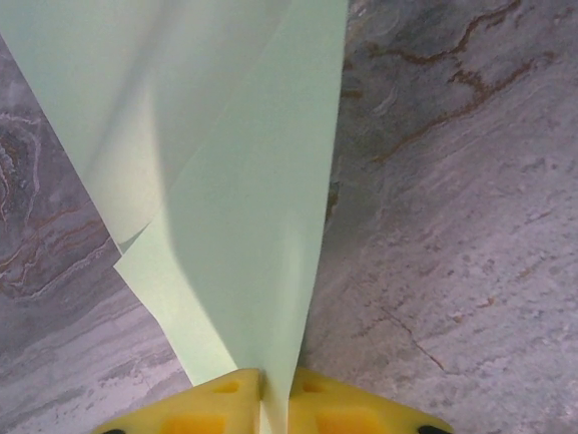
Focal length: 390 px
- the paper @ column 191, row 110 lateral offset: 2.4 centimeters left
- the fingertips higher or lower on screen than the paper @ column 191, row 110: lower
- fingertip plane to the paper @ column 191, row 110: 6.1 centimeters
